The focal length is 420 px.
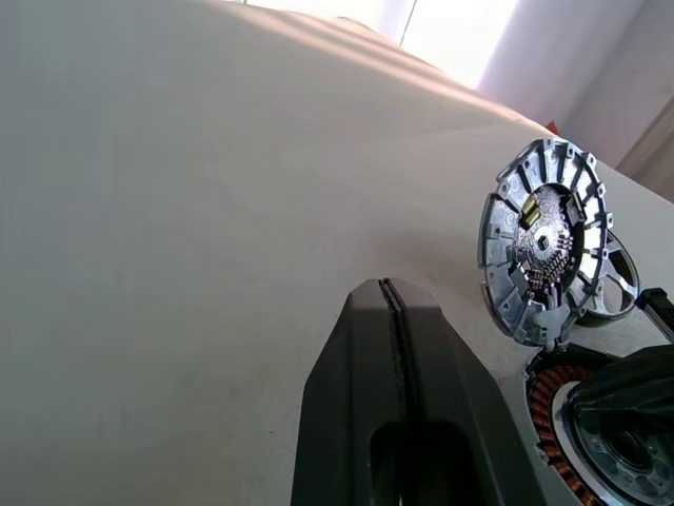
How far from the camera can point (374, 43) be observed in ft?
2.345

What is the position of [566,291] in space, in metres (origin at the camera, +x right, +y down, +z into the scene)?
(0.112, 0.017, 0.203)

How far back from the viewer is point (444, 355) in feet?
0.222

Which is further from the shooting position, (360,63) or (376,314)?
(360,63)

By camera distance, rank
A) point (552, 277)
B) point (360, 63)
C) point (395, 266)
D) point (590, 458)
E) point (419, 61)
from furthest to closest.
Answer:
point (419, 61) → point (360, 63) → point (395, 266) → point (552, 277) → point (590, 458)

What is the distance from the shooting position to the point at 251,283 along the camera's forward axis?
0.671 ft

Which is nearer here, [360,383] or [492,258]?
[360,383]

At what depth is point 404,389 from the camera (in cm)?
6.4

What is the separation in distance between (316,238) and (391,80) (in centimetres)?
40.3

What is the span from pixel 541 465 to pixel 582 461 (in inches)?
0.64

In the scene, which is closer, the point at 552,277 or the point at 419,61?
the point at 552,277

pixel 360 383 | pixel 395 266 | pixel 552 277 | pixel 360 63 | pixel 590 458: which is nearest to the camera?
pixel 360 383

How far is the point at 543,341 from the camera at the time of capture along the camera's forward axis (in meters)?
0.192

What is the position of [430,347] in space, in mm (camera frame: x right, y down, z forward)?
(15, 15, 69)

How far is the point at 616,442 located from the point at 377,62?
58.6 centimetres

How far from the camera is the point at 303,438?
5.9 cm

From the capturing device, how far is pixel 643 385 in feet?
0.530

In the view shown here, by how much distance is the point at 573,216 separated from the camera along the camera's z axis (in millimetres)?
203

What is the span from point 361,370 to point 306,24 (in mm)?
726

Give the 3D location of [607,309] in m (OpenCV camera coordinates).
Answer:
(0.173, 0.033, 0.265)

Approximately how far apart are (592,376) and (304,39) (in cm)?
57.3

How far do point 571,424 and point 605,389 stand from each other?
2.0 cm

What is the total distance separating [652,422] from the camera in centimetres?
16.5
